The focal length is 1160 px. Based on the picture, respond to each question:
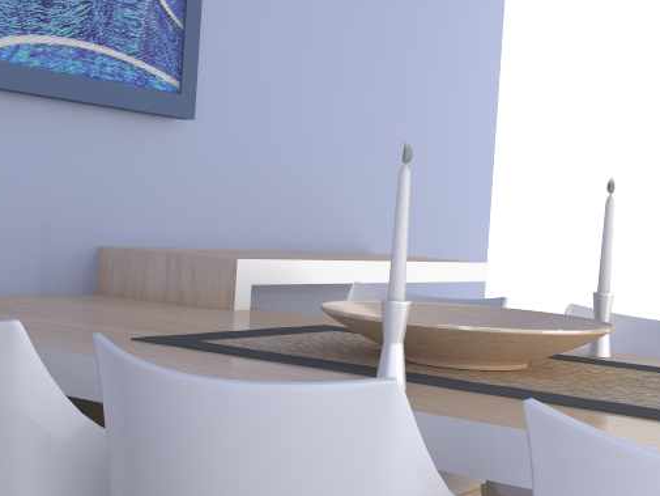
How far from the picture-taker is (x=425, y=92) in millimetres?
4287

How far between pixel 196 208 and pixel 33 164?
1.98 ft

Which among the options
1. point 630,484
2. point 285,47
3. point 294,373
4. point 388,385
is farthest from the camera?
point 285,47

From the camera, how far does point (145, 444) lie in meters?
1.31

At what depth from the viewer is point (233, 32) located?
3.37 metres

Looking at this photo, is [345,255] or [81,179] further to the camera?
[345,255]

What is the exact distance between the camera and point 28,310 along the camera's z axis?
240 centimetres

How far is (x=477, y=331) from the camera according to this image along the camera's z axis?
5.63 ft

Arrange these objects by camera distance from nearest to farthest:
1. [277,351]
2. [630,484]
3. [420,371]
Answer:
[630,484] → [420,371] → [277,351]

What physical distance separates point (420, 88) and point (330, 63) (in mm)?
580

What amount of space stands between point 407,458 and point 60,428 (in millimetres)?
574

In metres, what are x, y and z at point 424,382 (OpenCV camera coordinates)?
(0.14, 0.19, 1.67)

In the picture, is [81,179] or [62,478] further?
[81,179]

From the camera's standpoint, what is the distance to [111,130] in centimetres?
300

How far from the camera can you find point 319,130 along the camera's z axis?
3754 mm

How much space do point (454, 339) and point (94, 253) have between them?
1474 millimetres

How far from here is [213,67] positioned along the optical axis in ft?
10.9

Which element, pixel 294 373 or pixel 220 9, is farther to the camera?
pixel 220 9

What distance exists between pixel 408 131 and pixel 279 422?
3091 millimetres

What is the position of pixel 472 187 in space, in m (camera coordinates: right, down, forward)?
(0.57, -0.24, 4.63)

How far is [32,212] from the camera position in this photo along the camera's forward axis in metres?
2.81

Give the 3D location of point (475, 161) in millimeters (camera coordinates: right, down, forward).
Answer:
(582, -346, 4639)

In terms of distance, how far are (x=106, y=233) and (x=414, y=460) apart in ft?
6.40
